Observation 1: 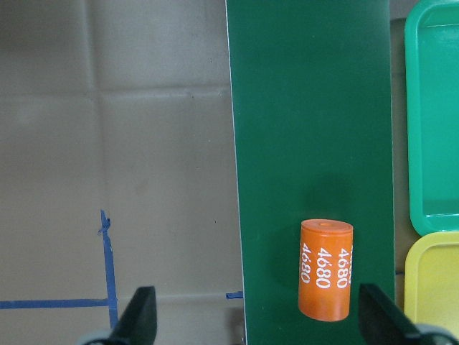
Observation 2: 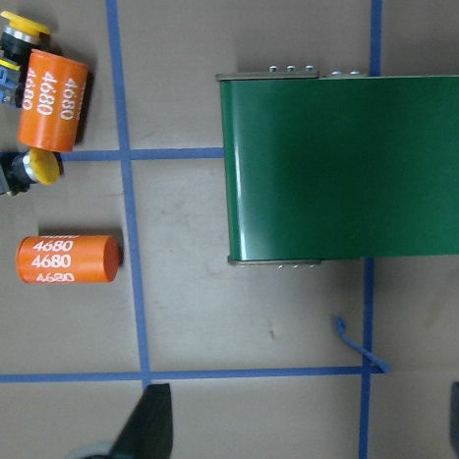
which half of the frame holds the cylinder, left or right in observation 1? Right
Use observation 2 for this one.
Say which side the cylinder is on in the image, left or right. Left
